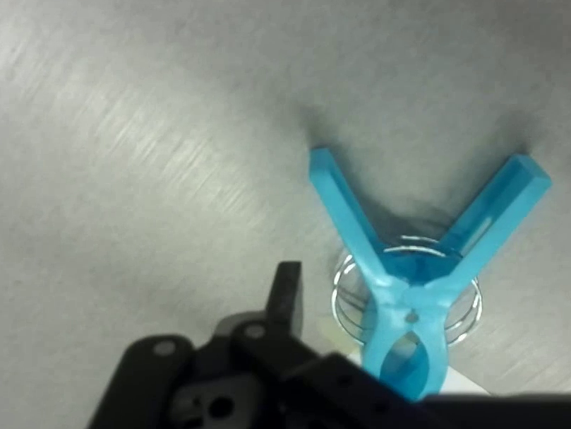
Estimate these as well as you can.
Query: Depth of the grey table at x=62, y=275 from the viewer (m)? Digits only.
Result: 0.208
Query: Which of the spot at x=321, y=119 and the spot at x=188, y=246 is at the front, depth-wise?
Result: spot at x=321, y=119
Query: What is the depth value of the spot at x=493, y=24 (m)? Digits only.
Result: 0.152
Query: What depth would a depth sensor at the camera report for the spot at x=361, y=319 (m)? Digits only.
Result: 0.208
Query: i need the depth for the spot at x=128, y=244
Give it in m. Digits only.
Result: 0.199
